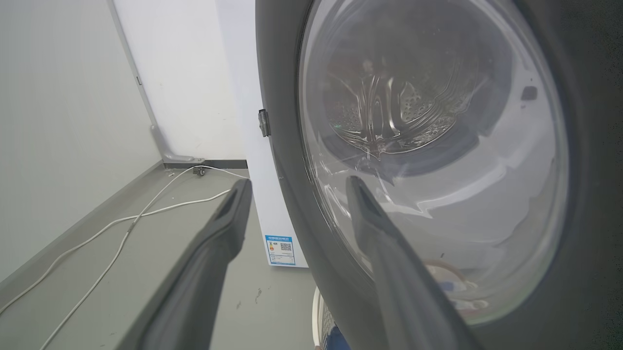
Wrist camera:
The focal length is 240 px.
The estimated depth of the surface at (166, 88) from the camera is 103.1 centimeters.
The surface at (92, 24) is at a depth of 80.5 centimeters.
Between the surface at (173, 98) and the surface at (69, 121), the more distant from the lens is the surface at (173, 98).
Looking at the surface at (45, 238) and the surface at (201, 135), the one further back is the surface at (201, 135).
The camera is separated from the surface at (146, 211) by 95.8 centimeters.
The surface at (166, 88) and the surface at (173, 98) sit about 5.1 centimeters from each other.
